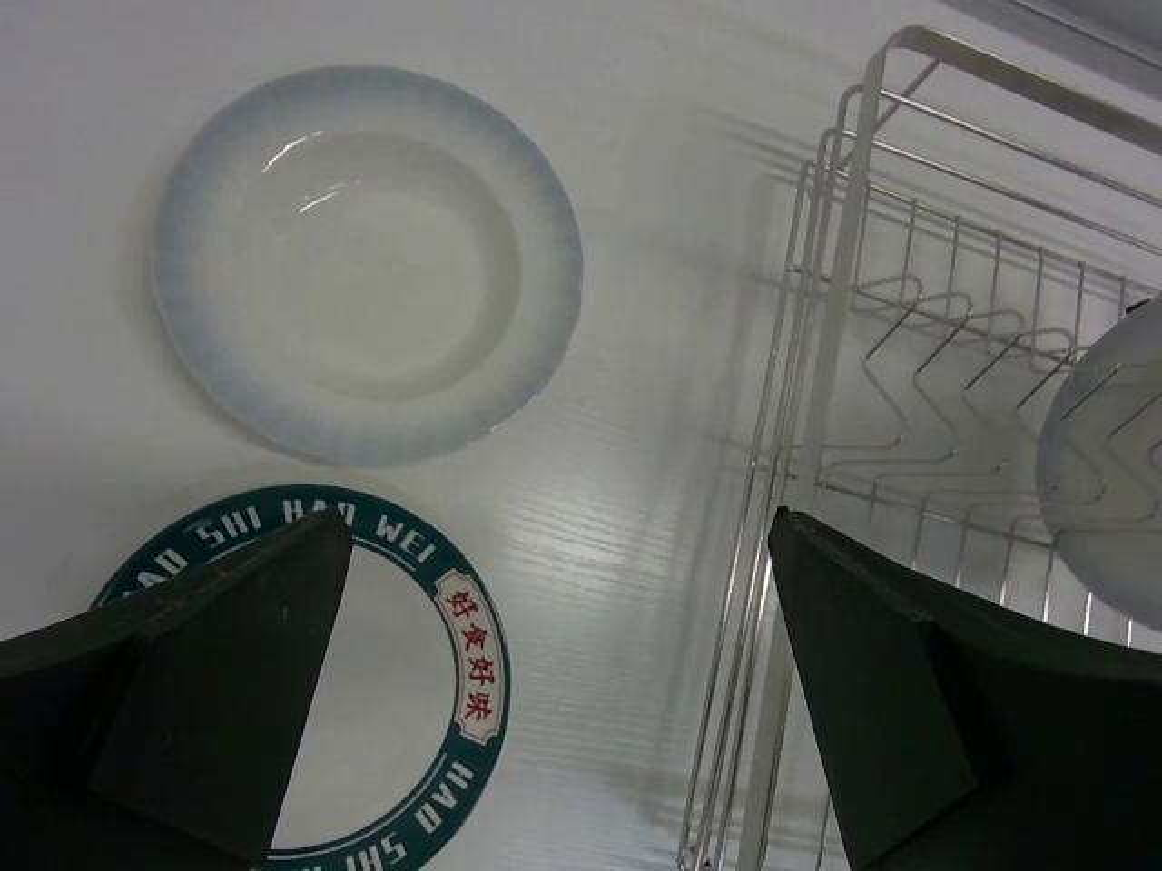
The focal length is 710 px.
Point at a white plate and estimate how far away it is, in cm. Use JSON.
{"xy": [369, 244], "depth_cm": 33.7}
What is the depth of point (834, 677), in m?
0.112
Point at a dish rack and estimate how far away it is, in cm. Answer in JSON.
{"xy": [966, 253], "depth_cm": 43.0}
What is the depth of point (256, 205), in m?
0.320
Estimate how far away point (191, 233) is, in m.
0.305
